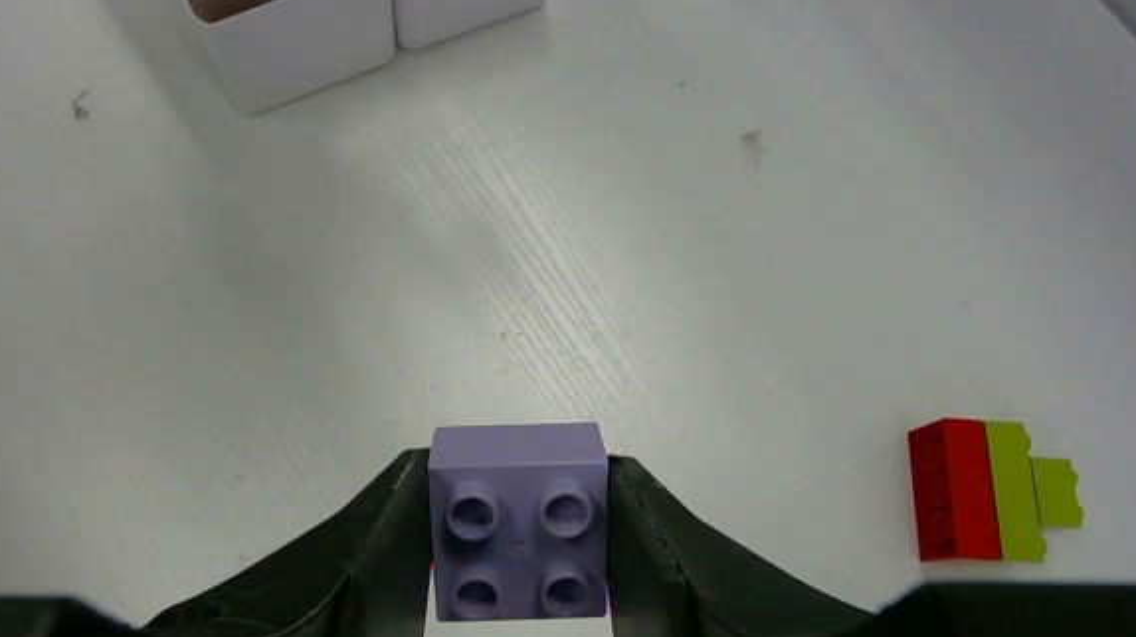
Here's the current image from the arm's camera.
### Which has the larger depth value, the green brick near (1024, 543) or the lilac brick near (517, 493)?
the green brick

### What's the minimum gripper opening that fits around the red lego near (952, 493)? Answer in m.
0.034 m

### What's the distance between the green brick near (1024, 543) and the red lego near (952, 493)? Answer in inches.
1.4 in

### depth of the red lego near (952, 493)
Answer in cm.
34.3 cm

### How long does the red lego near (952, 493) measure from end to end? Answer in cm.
6.1 cm

